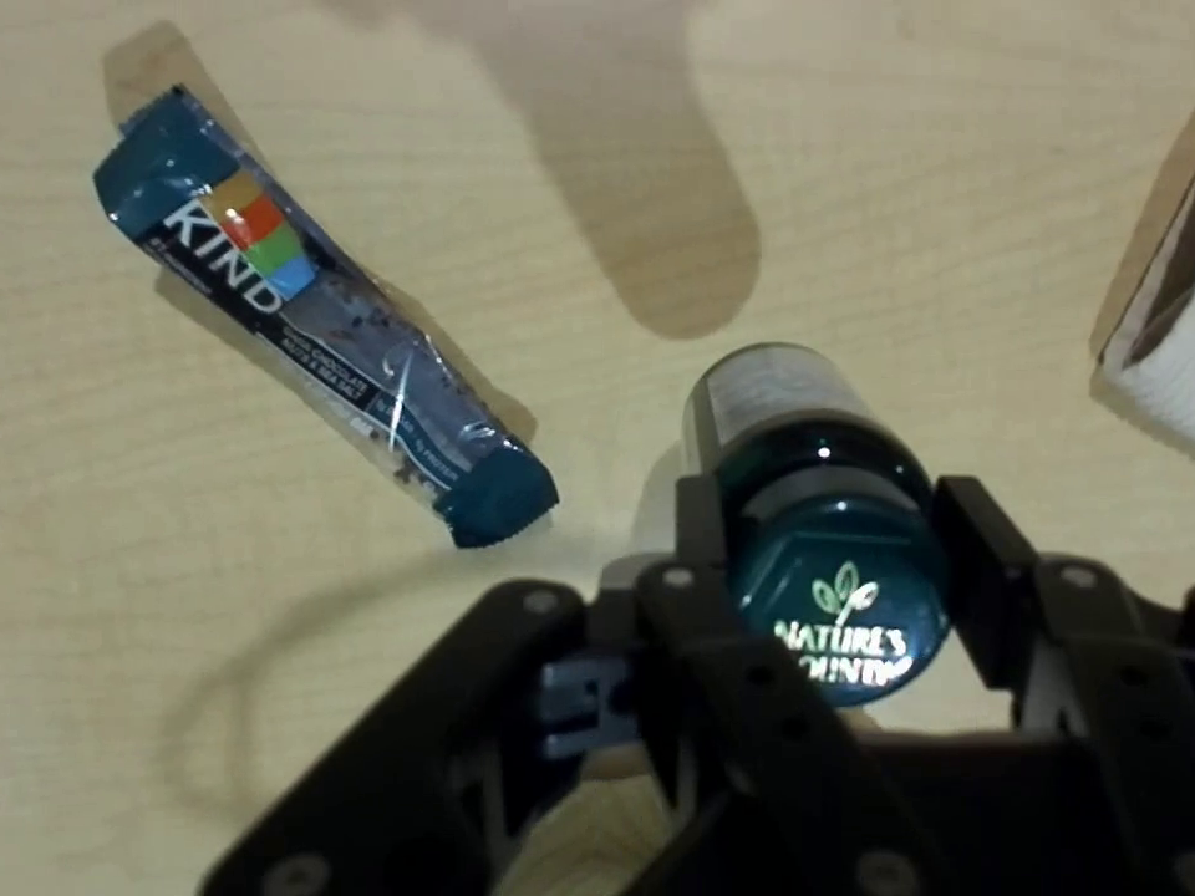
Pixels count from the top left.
When the smaller bottle is moved over to the KIND snack bar, does it end up farther from the camera or closer to it?
Answer:
farther
Is the 6.7 centimetres opening of the gripper too small for the KIND snack bar?
Answer:
no
To get to the smaller bottle, does the KIND snack bar need to travel up or down in the frame?
Answer:
down
in this photo, which way does the smaller bottle have to slide to end up at the KIND snack bar: right or left?
Answer:
left
